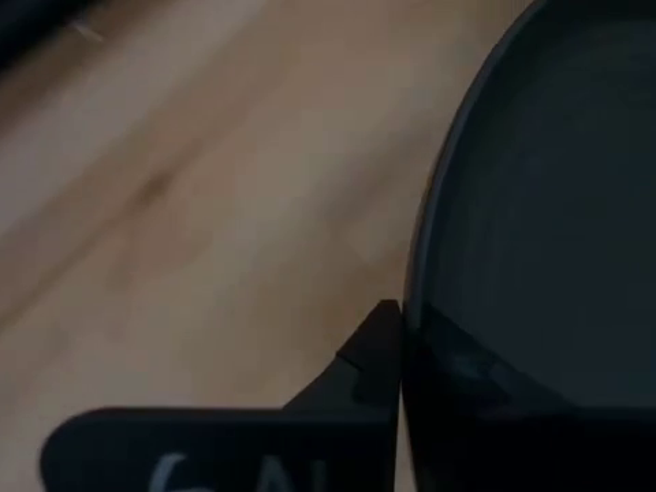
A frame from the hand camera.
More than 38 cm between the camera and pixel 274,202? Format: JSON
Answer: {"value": false}
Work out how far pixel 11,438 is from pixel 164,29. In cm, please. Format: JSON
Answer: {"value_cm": 16}
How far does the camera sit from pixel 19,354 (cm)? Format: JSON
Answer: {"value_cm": 17}
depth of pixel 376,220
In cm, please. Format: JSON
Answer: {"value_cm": 20}
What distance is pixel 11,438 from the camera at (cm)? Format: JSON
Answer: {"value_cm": 17}
